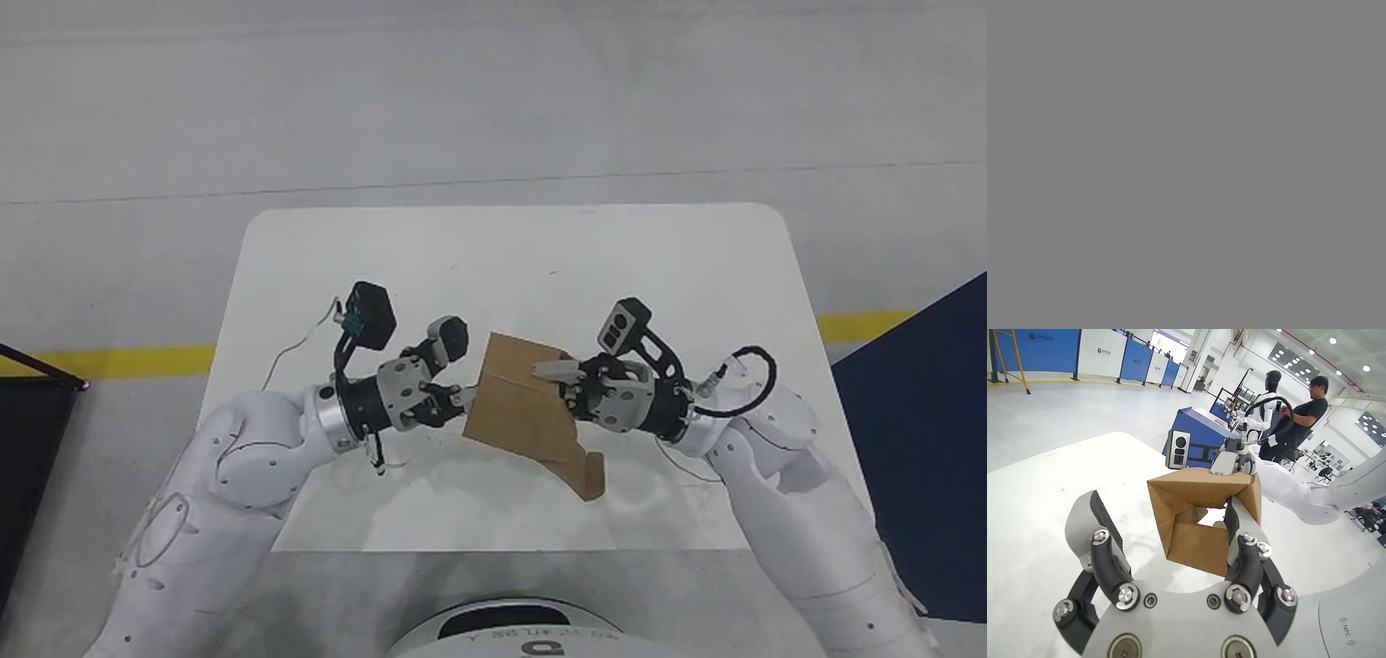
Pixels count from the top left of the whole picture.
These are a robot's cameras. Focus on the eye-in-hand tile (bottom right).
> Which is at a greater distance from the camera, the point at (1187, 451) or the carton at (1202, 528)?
the point at (1187, 451)
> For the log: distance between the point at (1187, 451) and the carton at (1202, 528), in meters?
about 0.15 m
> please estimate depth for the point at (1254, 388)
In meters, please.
about 5.78 m
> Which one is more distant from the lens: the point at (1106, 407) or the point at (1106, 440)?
the point at (1106, 407)
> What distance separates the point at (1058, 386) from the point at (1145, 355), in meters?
about 2.83 m
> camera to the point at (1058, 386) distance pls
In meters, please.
about 2.24 m
